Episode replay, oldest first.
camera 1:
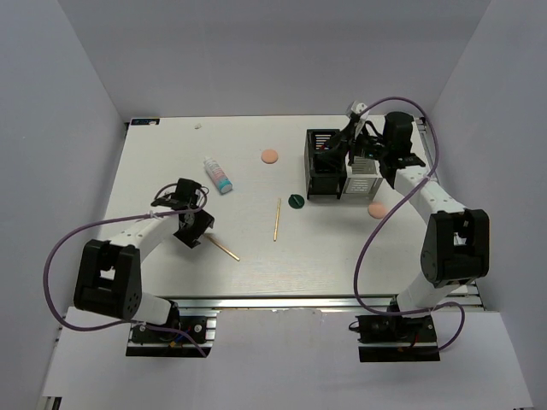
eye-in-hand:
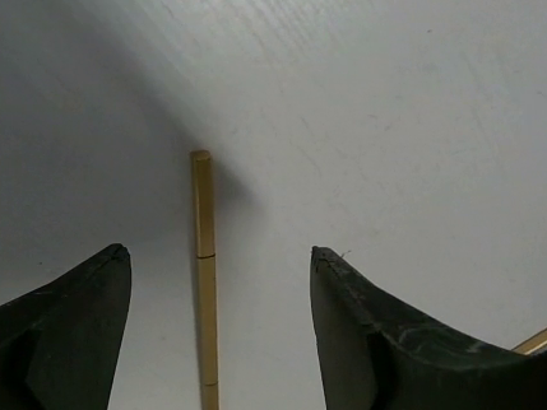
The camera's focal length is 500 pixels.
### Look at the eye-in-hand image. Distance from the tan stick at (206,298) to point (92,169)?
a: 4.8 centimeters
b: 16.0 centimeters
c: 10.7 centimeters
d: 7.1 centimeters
d

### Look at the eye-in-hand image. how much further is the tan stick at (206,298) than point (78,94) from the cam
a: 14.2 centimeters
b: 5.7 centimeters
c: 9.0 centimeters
b

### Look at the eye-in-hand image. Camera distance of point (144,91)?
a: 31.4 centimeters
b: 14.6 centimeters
b

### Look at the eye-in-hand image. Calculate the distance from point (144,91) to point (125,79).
0.7 centimeters

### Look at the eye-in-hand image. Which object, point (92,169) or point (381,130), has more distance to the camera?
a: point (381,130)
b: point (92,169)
a

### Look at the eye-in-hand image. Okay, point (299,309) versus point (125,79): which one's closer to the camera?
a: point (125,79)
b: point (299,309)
a

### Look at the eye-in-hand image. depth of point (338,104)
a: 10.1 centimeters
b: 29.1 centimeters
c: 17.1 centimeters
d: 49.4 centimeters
c

